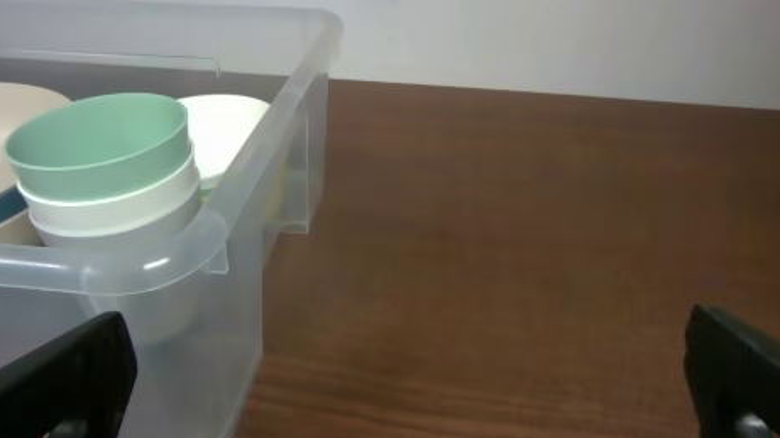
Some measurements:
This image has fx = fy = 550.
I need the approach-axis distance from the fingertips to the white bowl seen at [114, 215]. Around 12.7 cm to go.
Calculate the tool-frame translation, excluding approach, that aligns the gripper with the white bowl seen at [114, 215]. Move the gripper 12.2 cm to the left and 5.6 cm down.
